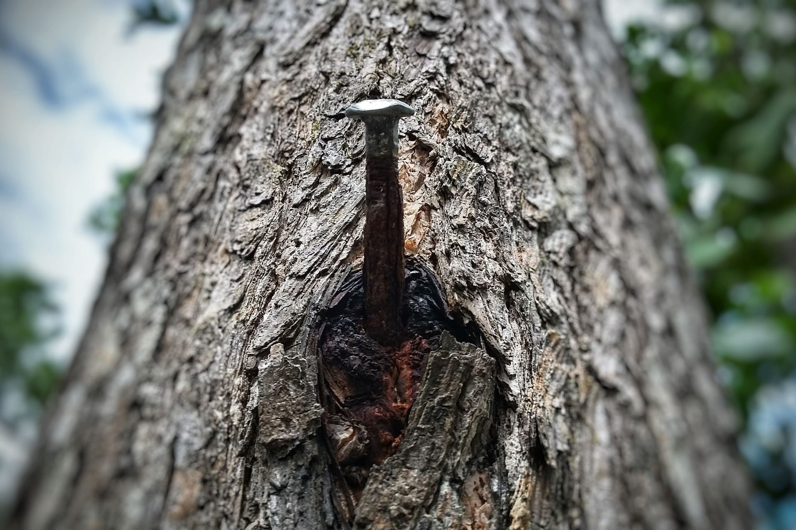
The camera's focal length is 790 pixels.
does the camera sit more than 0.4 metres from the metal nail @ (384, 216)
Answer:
no
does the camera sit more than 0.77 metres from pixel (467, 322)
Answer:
no
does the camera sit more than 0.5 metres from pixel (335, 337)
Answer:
no
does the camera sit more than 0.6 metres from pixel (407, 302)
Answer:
no
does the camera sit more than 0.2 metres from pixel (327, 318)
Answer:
yes
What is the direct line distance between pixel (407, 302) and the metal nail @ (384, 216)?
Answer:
Somewhere around 4.4 centimetres.
